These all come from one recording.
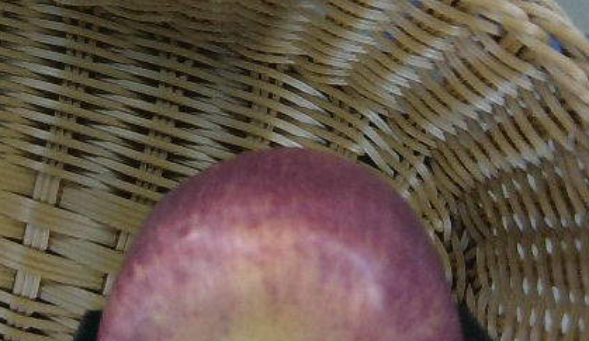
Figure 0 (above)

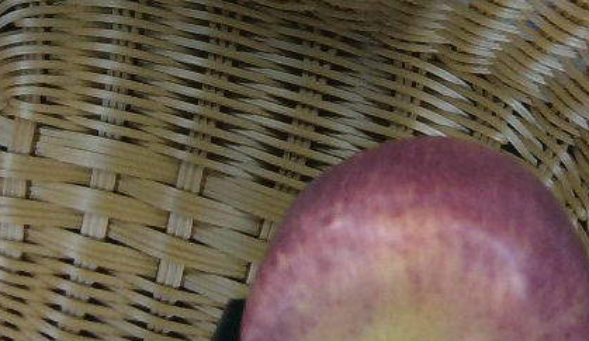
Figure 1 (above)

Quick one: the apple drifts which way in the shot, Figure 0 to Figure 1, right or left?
right
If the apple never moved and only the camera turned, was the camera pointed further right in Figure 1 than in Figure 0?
no
